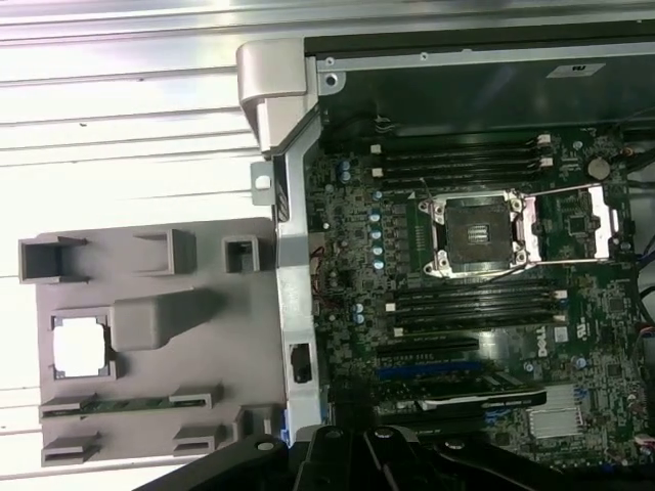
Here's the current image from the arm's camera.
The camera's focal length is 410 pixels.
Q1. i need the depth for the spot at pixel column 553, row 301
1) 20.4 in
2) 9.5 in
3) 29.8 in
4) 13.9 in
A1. 4) 13.9 in

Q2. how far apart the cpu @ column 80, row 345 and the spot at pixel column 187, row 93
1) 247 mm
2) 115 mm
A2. 1) 247 mm

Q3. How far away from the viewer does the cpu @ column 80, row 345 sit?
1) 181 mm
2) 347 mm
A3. 2) 347 mm

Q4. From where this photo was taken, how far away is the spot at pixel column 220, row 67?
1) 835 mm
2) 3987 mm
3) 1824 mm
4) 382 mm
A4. 4) 382 mm

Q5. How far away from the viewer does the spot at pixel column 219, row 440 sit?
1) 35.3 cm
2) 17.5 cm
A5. 1) 35.3 cm

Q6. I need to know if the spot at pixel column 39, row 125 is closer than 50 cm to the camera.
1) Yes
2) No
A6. 1) Yes

